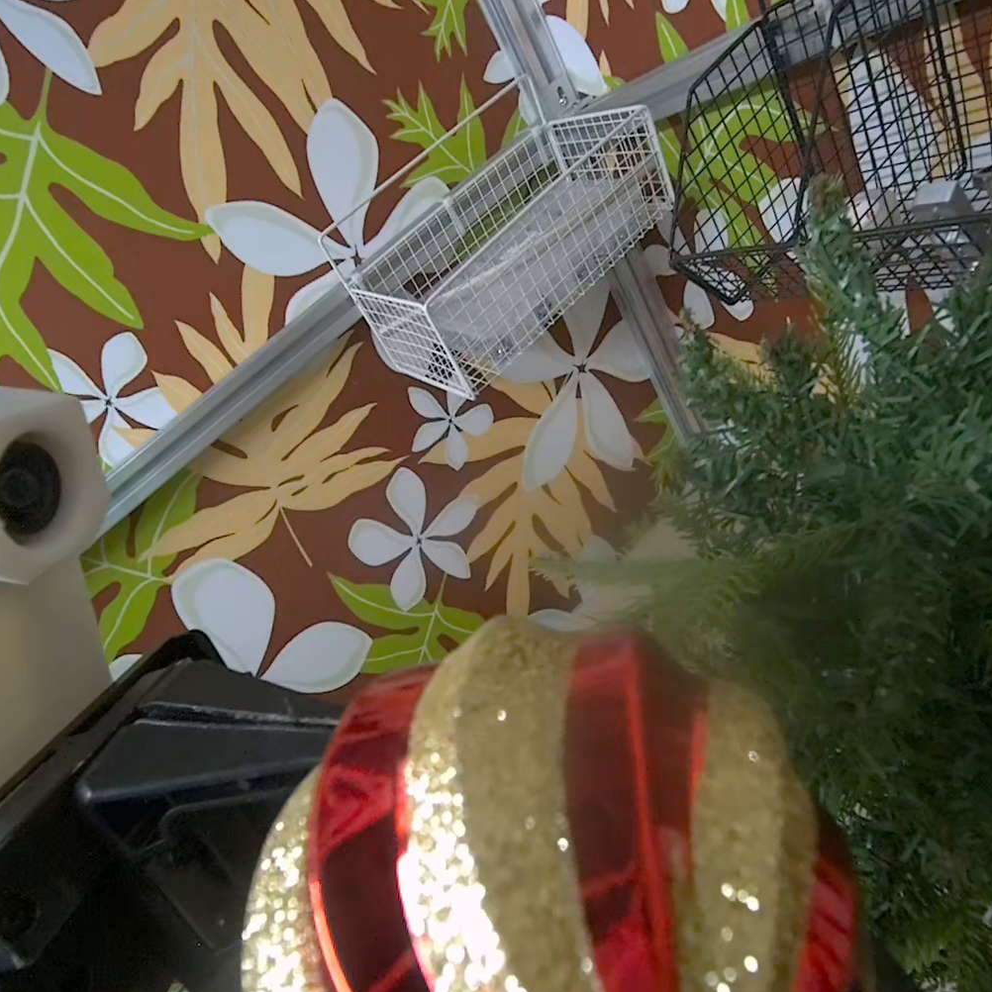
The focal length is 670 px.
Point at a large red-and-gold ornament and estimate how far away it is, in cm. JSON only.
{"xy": [554, 960], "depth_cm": 5.8}
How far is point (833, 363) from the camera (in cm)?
22.1
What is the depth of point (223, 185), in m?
0.56
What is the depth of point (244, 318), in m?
0.59
